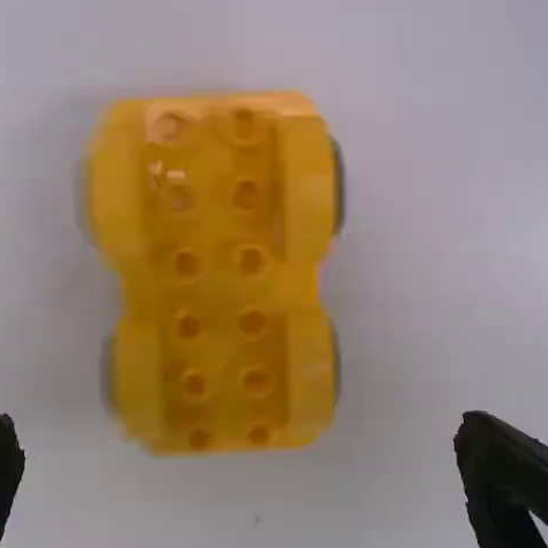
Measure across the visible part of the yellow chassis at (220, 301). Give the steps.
Physical size: about 9.3 cm
Edge pixels: (207, 93), (230, 451)
Size in pixels = sqrt((230 - 207)^2 + (451 - 93)^2) = 359 px
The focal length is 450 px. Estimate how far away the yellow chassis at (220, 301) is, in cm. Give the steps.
Distance from the camera = focal length * physical size / size in pixels = 450 * 9.3 / 359 = 11.7 cm
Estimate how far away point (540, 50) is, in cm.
12.6
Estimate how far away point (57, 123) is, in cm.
12.6
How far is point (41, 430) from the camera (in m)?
0.149
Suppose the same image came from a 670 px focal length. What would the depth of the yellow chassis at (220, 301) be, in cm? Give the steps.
Distance from the camera = focal length * physical size / size in pixels = 670 * 9.3 / 359 = 17.4 cm
